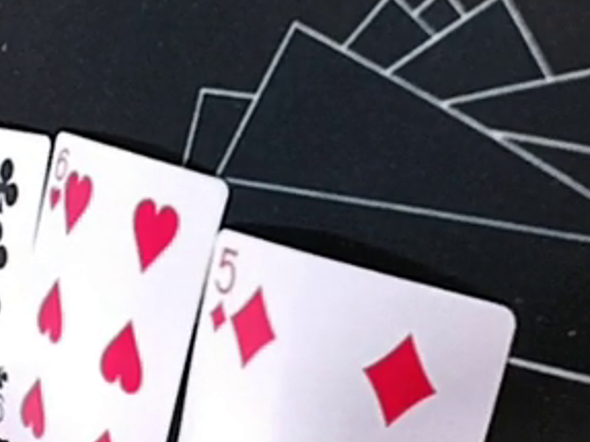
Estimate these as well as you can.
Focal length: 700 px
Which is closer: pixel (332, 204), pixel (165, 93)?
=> Pixel (332, 204).
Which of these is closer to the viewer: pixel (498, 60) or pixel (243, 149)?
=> Pixel (498, 60).
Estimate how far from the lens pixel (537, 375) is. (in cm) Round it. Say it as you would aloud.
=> Ten centimetres.
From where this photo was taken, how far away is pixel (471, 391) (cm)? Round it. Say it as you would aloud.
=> Ten centimetres.
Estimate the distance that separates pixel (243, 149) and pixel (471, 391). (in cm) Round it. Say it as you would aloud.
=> Six centimetres.
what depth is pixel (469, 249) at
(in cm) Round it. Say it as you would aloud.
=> Eleven centimetres.
